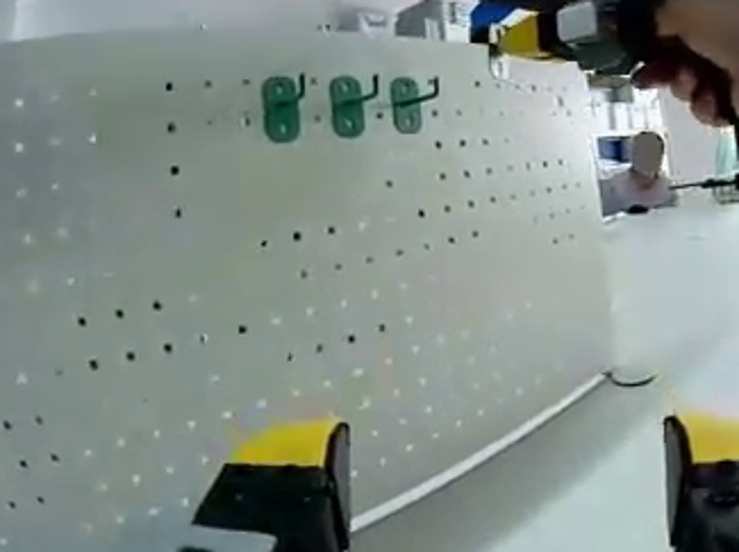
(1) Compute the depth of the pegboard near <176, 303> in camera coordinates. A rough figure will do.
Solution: 28 cm
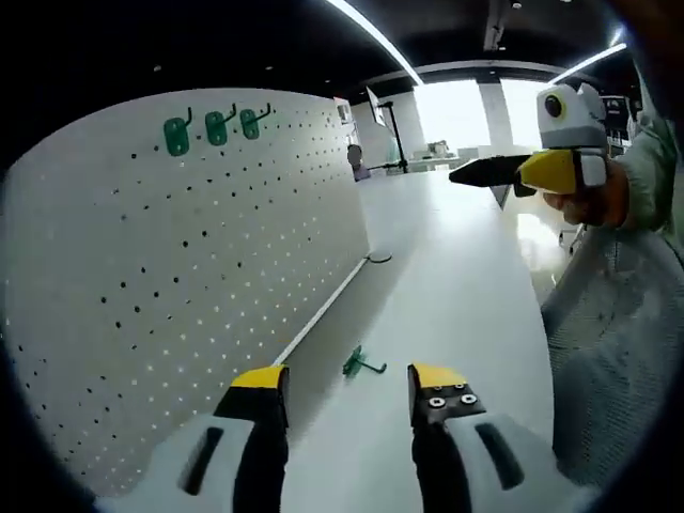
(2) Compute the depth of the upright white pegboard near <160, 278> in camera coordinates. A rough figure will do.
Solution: 16 cm
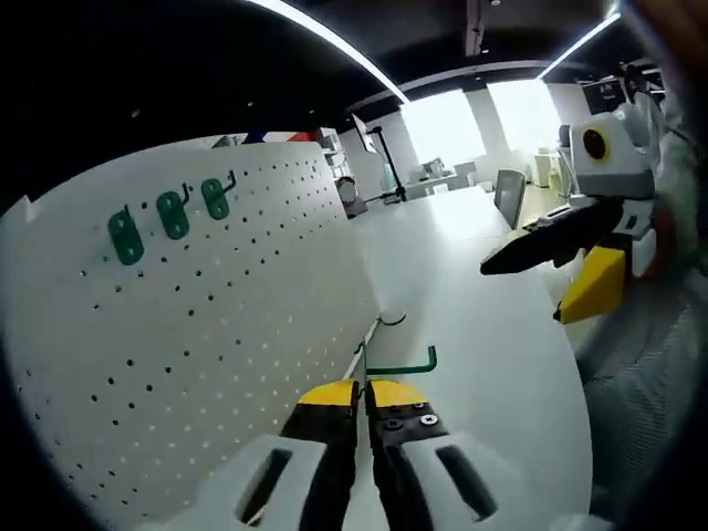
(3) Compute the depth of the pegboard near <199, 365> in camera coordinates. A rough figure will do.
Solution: 16 cm
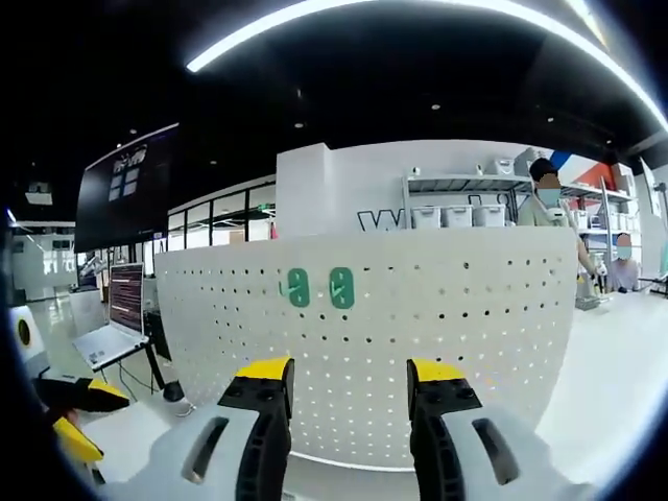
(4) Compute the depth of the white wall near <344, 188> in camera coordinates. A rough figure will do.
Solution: 278 cm
